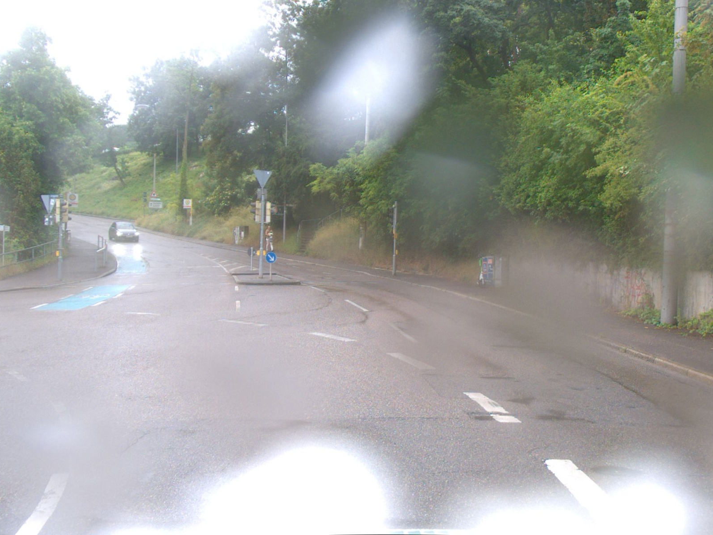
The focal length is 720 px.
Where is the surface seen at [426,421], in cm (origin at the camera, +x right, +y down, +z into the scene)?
(67, 140, 685)

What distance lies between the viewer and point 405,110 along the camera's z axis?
35366 mm

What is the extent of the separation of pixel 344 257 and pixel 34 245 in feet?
54.4

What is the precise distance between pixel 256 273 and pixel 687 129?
22405 mm

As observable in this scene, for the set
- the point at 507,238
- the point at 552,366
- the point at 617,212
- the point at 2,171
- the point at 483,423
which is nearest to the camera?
the point at 483,423

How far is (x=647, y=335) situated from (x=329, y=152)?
4605 cm

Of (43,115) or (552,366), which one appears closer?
(552,366)

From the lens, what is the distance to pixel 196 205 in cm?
7581

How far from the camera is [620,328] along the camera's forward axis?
14.3 m

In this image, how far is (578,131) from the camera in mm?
18396

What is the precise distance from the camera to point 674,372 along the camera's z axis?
391 inches

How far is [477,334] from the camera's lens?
14.1 meters

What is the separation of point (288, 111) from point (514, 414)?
46730 millimetres

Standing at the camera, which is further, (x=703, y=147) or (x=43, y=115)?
(x=43, y=115)

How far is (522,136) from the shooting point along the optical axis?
2083 cm

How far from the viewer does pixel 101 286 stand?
89.9 feet

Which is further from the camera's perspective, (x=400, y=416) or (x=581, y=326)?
(x=581, y=326)

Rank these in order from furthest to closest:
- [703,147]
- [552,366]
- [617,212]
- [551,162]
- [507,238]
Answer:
[507,238]
[551,162]
[617,212]
[703,147]
[552,366]

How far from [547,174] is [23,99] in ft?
90.9

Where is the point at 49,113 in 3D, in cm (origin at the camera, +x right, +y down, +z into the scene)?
(-1534, -732, 3661)

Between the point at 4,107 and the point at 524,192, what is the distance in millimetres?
28451

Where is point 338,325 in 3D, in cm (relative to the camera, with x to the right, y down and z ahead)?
(-39, 117, 1530)

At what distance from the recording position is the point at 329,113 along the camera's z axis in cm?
5371
